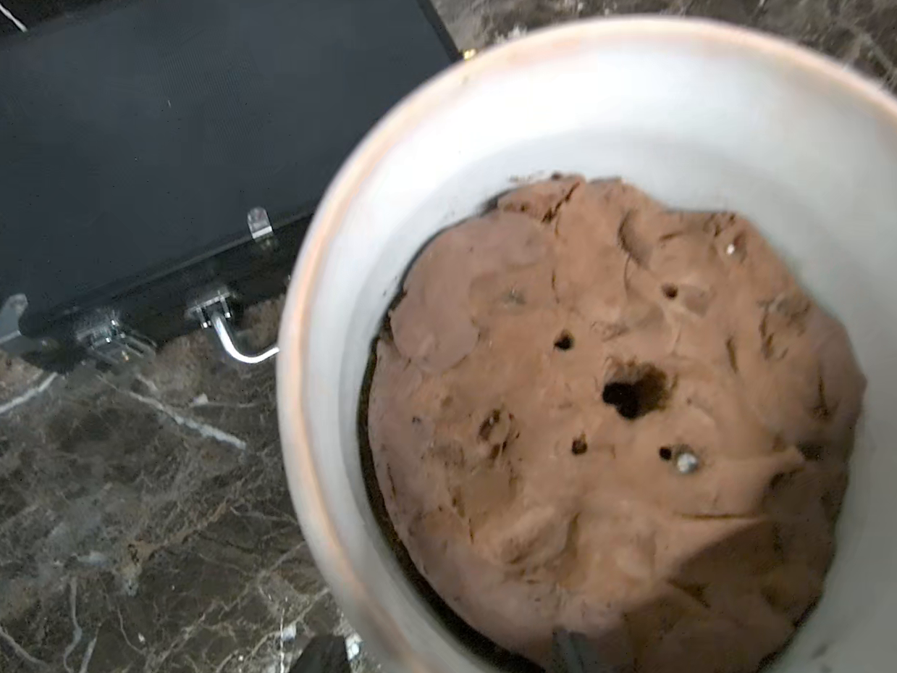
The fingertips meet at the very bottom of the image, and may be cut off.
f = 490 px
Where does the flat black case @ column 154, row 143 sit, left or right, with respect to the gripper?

Left.

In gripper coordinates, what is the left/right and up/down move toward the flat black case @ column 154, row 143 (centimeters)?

Left by 17.0 cm, then up by 7.4 cm.

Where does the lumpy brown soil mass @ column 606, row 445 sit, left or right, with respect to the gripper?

Right.

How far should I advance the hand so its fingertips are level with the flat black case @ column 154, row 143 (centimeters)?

Roughly 24.9 cm.

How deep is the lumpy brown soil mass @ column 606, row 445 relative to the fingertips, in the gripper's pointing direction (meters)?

Roughly 0.079 m.

